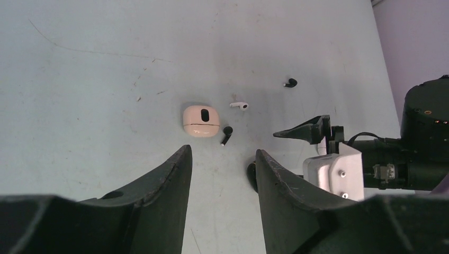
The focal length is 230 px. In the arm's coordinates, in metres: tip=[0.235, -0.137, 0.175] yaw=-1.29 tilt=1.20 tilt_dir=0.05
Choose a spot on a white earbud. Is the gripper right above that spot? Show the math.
White earbud: pixel (242, 105)
Where the gripper would land: (156, 170)
Error right in the image ≈ 0.127 m
Error up in the image ≈ 0.107 m
Image right, in the arm's axes = (cos(yaw), sin(yaw)) = (cos(-1.29), sin(-1.29)) = (0.277, -0.961)
Image up, in the arm's axes = (-sin(yaw), cos(yaw)) = (0.961, 0.277)
Move = error right * image right + error up * image up = 0.127 * (0.277, -0.961) + 0.107 * (0.961, 0.277) = (0.138, -0.092) m
New position = tip + move = (0.235, -0.137) + (0.138, -0.092) = (0.373, -0.229) m
Distance to move = sqrt(0.138^2 + (-0.092)^2) = 0.166 m
Lined up (within 0.02 m)? 0.166 >= 0.02, so no
